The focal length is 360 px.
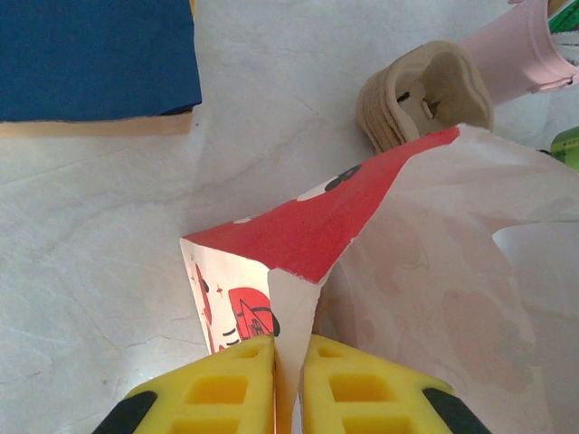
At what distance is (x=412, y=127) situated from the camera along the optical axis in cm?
29.6

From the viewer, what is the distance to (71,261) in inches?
11.41

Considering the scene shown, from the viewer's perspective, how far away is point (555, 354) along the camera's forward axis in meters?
0.17

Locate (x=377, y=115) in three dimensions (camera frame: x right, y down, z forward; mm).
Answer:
(80, -88, 304)

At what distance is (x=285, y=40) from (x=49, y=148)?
0.783ft

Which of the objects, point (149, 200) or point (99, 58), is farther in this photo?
point (149, 200)

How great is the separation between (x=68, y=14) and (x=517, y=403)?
385 millimetres

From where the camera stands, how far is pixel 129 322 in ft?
0.99

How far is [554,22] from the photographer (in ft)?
1.09

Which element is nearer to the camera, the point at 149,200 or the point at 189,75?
the point at 189,75

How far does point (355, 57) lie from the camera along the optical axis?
38.1 cm

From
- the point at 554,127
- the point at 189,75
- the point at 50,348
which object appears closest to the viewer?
the point at 189,75

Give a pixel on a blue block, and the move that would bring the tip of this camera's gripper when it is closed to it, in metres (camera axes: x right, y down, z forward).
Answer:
(91, 54), offset (-0.145, -0.158, 0.171)

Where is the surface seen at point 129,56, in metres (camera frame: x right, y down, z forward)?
(-0.118, -0.124, 0.270)

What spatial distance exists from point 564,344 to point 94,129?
0.34 m

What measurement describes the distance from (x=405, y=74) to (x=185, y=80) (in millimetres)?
182

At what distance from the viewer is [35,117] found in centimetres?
23.9

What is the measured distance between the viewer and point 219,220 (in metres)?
0.33
